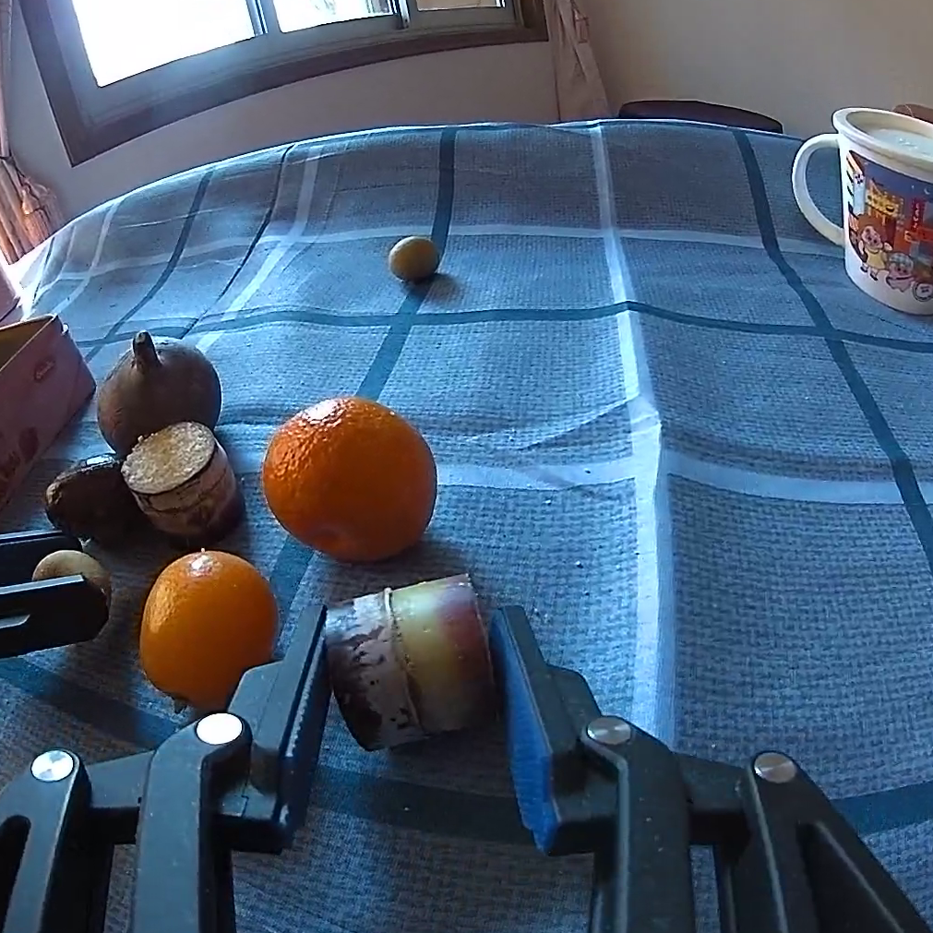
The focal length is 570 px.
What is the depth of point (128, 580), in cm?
17.3
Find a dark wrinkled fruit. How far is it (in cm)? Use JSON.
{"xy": [90, 502], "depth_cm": 16.8}
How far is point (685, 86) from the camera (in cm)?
171.1
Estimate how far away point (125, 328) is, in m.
0.334
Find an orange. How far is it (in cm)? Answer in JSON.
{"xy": [347, 469], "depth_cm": 13.7}
